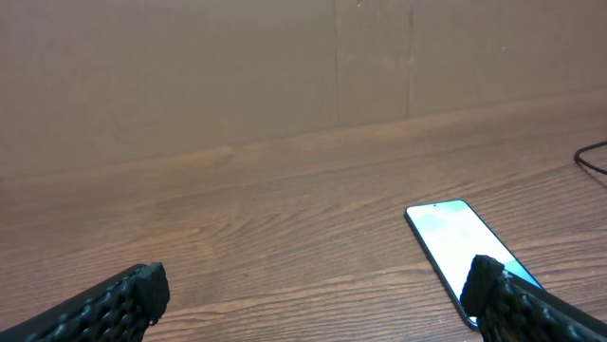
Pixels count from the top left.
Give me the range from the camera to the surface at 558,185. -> Roughly 39.0 cm.
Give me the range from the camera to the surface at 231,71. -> Roughly 54.7 cm.
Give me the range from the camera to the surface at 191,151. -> Roughly 59.7 cm.
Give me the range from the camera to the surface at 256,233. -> Roughly 37.4 cm.
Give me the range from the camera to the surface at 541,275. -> Roughly 28.0 cm.
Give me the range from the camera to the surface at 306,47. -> Roughly 55.0 cm.
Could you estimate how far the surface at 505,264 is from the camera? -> Roughly 29.0 cm.
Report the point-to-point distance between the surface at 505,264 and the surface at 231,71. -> Roughly 49.0 cm.
